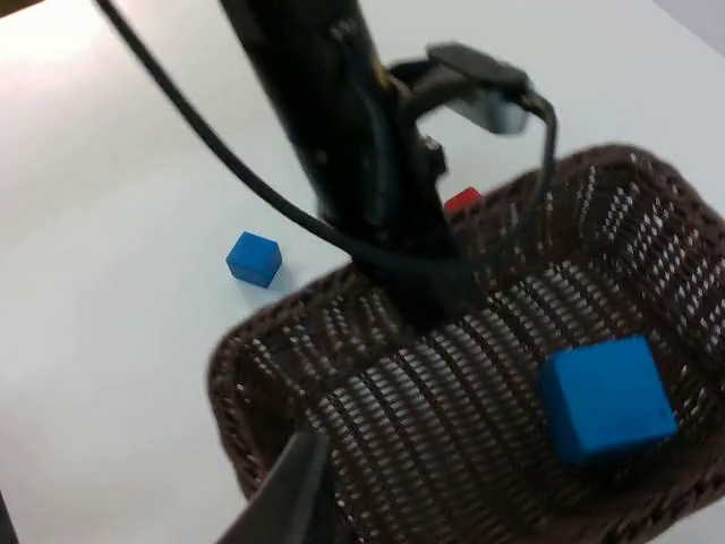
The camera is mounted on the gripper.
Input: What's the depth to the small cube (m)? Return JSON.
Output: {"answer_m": 0.513}
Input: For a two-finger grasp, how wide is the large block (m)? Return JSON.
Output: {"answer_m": 0.073}
